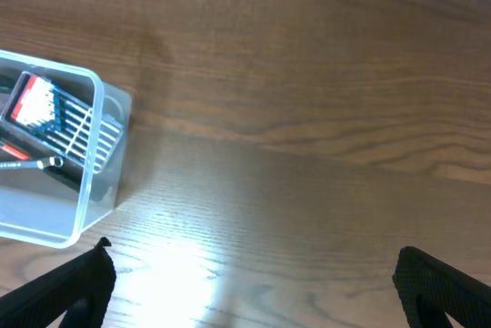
[INFO] fingertips to the container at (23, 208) along approach axis: 0.261 m.
[INFO] lateral correction for the container: Left.
